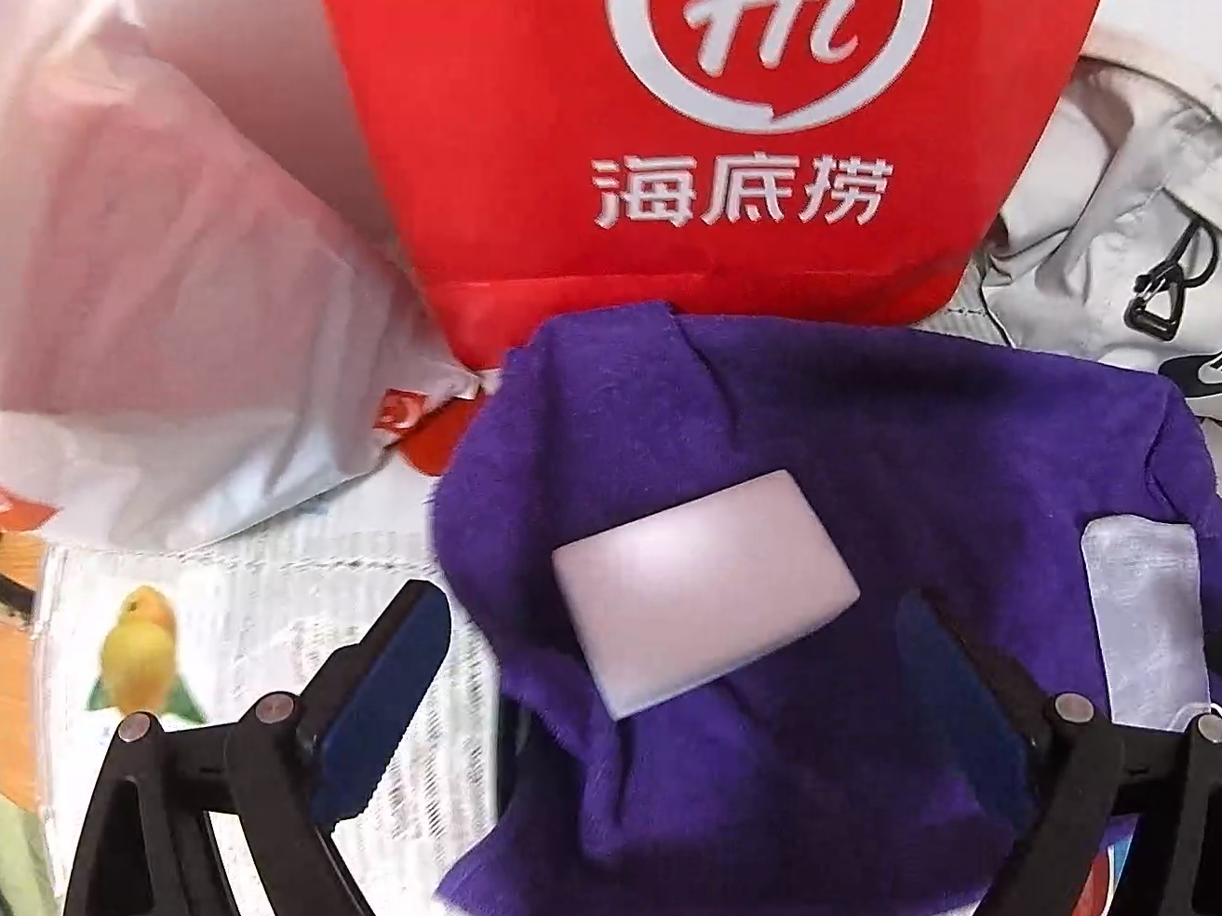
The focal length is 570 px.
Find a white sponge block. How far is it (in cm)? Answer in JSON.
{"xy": [703, 601], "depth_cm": 15.7}
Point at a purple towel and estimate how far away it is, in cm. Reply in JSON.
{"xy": [870, 452], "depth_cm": 22.2}
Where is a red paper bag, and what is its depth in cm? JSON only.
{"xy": [712, 43], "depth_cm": 12.1}
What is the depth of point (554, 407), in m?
0.19
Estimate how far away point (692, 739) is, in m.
0.17
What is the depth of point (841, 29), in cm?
11.9
